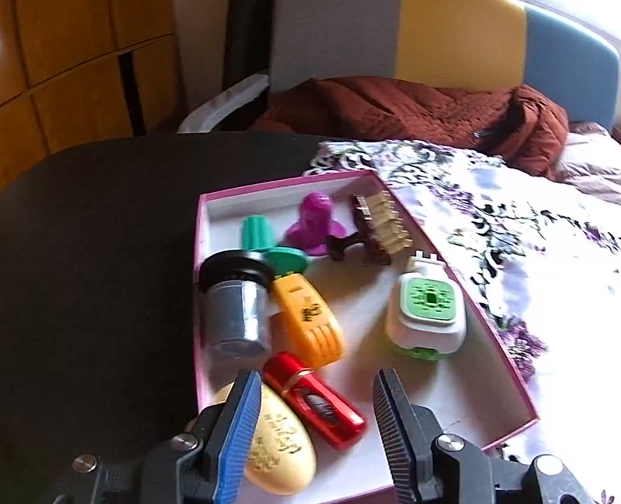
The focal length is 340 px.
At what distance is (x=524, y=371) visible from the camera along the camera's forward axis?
0.211m

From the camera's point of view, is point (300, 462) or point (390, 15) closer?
point (300, 462)

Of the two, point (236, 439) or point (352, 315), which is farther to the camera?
point (352, 315)

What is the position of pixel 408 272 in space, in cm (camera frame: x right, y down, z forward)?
(7.0, 1.4, 23.9)

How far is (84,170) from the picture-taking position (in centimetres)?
50.1

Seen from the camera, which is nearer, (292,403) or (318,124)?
(292,403)

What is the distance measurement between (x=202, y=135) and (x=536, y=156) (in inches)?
26.49

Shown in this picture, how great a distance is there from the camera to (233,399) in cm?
9.0

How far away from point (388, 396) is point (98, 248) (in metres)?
0.357

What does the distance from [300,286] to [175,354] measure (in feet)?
0.350

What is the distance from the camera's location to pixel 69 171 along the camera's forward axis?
0.509 metres

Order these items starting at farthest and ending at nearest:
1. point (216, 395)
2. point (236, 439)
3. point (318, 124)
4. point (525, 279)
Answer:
point (318, 124)
point (525, 279)
point (216, 395)
point (236, 439)

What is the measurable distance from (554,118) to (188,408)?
892mm

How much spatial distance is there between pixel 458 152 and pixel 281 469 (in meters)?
0.470

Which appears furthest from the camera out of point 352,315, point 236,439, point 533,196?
point 533,196

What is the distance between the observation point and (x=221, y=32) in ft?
3.784

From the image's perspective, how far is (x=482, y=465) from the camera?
0.059 meters

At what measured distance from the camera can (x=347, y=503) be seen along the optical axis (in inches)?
5.91

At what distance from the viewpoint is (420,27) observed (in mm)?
787

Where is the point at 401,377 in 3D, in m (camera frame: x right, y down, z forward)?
(0.060, 0.082, 0.211)

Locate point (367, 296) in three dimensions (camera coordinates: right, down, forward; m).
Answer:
(0.045, 0.035, 0.267)

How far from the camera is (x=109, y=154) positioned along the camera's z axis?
0.541 m

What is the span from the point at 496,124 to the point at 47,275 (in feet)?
2.789
